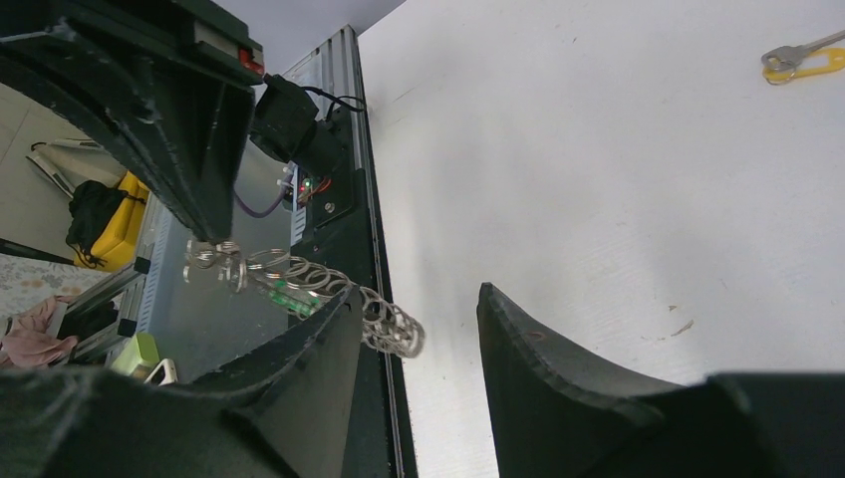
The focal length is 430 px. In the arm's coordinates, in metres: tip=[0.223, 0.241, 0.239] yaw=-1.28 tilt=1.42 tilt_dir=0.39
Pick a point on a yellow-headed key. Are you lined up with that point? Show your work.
Yellow-headed key: at (802, 62)
Where the gripper would land, going straight down: (584, 391)
Offset right in the picture ≈ 0.203 m
Offset up in the picture ≈ 0.220 m
Picture right, in the arm's axes = (cos(yaw), sin(yaw)) = (cos(-1.28), sin(-1.28)) = (0.287, -0.958)
Picture up, in the arm's axes = (-sin(yaw), cos(yaw)) = (0.958, 0.287)
Move = offset right × picture right + offset up × picture up = 0.203 × (0.287, -0.958) + 0.220 × (0.958, 0.287) = (0.269, -0.131) m
Goal = tip + move = (0.223, 0.241) + (0.269, -0.131) = (0.492, 0.110) m
Distance to move = √(0.269² + (-0.131)²) = 0.299 m
Lined up (within 0.02 m)? 0.299 ≥ 0.02, so no
